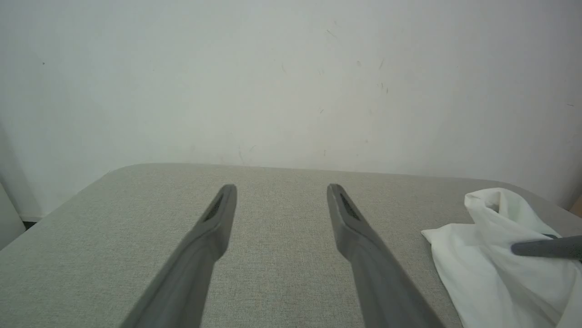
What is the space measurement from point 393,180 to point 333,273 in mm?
314

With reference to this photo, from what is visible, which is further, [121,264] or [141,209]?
[141,209]

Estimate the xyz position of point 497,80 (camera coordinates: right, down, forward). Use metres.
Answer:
(0.617, -0.233, 0.633)

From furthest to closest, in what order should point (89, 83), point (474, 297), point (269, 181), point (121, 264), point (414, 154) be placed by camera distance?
point (414, 154)
point (89, 83)
point (269, 181)
point (121, 264)
point (474, 297)

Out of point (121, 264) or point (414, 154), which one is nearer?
point (121, 264)

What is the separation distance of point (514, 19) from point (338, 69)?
0.499 m

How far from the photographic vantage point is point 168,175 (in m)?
0.479

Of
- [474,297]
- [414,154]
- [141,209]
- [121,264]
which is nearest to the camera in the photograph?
[474,297]

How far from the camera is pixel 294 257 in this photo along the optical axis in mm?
279

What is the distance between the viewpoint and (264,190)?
428 mm

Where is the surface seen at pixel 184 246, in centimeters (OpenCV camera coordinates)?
(-3.1, 2.6, 6.7)

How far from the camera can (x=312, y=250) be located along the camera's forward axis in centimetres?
29.0

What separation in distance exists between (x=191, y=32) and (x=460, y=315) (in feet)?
2.360

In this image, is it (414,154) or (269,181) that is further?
(414,154)

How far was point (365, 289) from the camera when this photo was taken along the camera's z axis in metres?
0.065

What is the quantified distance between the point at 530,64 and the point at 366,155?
54.8 cm

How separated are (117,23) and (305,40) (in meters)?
0.467

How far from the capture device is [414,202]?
1.369 feet

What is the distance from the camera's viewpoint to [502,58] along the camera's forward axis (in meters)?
0.606

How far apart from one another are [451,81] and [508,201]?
52.0 centimetres

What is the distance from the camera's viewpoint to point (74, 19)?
0.519 meters

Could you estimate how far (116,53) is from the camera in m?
0.559

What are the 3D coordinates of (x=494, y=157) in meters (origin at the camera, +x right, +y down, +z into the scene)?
(0.706, -0.006, 0.743)
